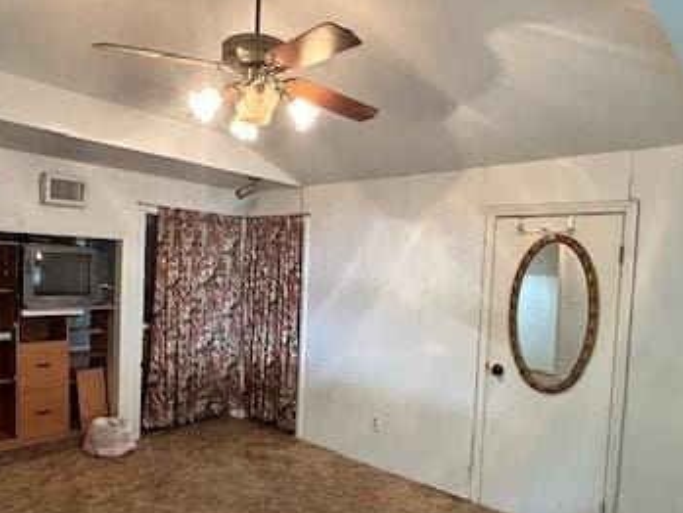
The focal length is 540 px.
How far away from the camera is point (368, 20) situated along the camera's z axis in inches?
97.6

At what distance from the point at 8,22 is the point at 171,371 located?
3.08 metres

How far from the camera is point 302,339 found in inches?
186

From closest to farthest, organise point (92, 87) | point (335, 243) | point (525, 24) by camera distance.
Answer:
point (525, 24)
point (92, 87)
point (335, 243)

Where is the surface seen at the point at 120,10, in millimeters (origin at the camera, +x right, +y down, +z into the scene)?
(-998, -1088, 2400)

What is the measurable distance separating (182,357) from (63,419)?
111cm

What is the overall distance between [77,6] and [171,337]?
2959 millimetres

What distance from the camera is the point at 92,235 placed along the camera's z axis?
4149 mm

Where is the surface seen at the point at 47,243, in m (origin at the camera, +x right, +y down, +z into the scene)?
(-2.36, -0.09, 4.12)

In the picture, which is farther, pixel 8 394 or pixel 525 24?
pixel 8 394

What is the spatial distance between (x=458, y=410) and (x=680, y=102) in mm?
2189

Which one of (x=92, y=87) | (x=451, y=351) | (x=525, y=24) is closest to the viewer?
(x=525, y=24)

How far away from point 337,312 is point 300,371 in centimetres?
69

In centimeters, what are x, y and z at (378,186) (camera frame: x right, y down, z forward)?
(27, -53, 431)

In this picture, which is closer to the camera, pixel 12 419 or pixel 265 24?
pixel 265 24

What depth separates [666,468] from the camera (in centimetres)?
291

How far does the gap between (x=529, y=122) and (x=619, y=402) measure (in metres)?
1.63

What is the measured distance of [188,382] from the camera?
479 cm

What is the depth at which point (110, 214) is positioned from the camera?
425 centimetres

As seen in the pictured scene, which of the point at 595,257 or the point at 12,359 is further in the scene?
the point at 12,359

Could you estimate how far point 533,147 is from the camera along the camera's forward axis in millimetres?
3356

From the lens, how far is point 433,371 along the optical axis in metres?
3.89

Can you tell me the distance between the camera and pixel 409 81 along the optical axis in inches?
116
